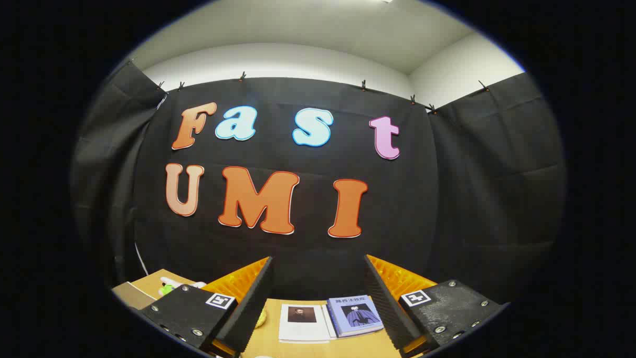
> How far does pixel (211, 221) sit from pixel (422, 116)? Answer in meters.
1.258 m
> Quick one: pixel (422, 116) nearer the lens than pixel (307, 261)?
no
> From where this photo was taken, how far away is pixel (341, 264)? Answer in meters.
0.638 m
